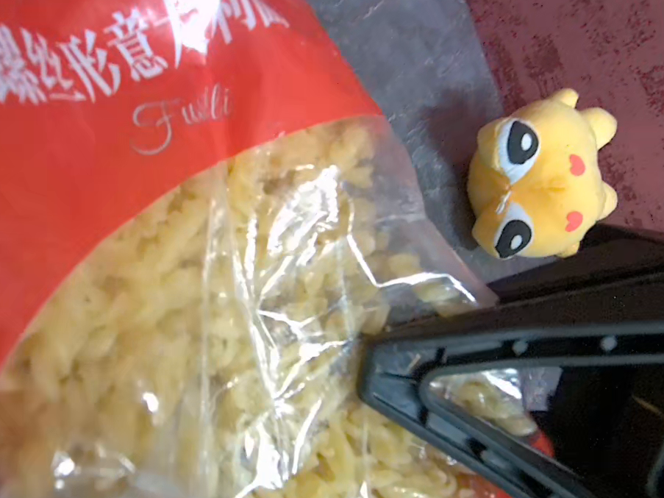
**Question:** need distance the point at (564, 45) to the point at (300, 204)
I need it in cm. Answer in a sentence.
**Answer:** The real-world distance between the point at (564, 45) and the point at (300, 204) is approximately 58.3 cm.

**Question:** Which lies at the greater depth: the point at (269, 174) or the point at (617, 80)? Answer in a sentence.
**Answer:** Out of the point at (269, 174) and the point at (617, 80), the one further from the camera is the point at (617, 80).

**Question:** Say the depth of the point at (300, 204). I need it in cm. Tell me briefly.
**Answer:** The point at (300, 204) is at a depth of 12.3 cm.

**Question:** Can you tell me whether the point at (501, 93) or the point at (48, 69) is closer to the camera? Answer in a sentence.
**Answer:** Of the point at (501, 93) and the point at (48, 69), nearest the camera position is the point at (48, 69).

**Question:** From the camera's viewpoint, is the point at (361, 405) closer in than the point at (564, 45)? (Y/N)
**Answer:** Y

